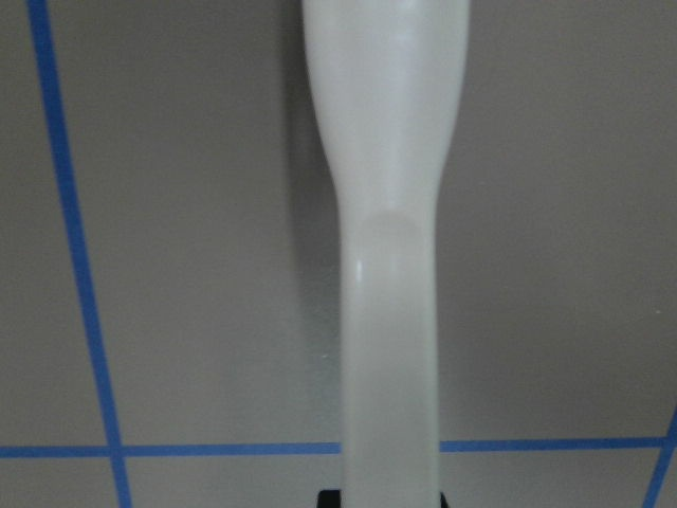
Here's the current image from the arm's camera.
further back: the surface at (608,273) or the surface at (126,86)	the surface at (608,273)
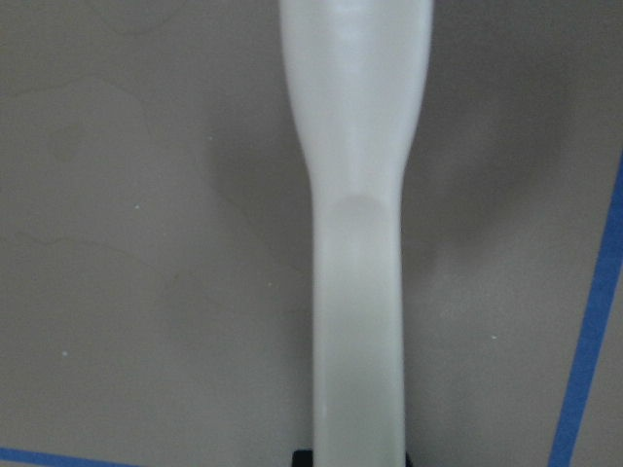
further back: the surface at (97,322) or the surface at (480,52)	the surface at (97,322)
